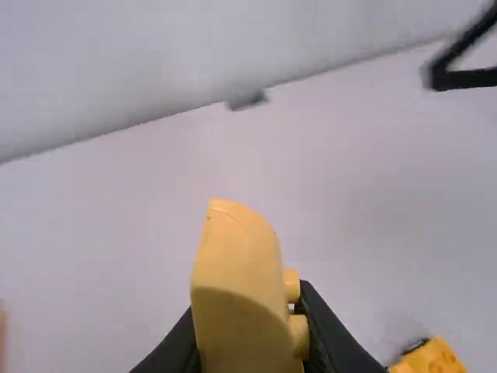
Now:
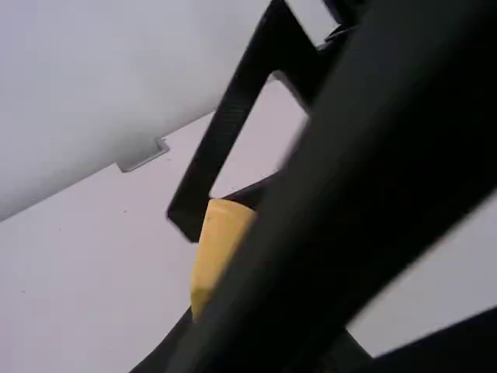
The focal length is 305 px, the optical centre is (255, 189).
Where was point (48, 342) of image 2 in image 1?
[171, 229]
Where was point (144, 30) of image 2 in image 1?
out of view
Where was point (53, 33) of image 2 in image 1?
out of view
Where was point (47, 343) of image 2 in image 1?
[170, 229]
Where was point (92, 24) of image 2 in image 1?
out of view
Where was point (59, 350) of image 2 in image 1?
[179, 236]
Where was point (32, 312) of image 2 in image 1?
[156, 207]
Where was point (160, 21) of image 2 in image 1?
out of view
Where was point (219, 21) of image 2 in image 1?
out of view
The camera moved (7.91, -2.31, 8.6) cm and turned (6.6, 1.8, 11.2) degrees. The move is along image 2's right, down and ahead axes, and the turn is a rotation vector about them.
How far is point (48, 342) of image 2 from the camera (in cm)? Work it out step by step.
Match in image 1: (171, 229)
Lens distortion: small
Corrected for the turn = (171, 229) rotated by (-6.6, -1.8, -11.2) degrees = (172, 283)
Parallax in x = 172 − 48 = 124 px
Pixels from centre = 172 − 255 = -83 px
Depth = (focal length × move right − pixels from centre × move ahead) / parallax = (305 × 7.91 − (-83) × 8.6) / 124 = (2412.55 − (-713.8)) / 124 = 3126.35 / 124 = 25.2 cm
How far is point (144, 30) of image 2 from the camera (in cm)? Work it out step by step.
Match in image 1: out of view, so can't triangulate
Depth by eye ≈ 34.3 cm
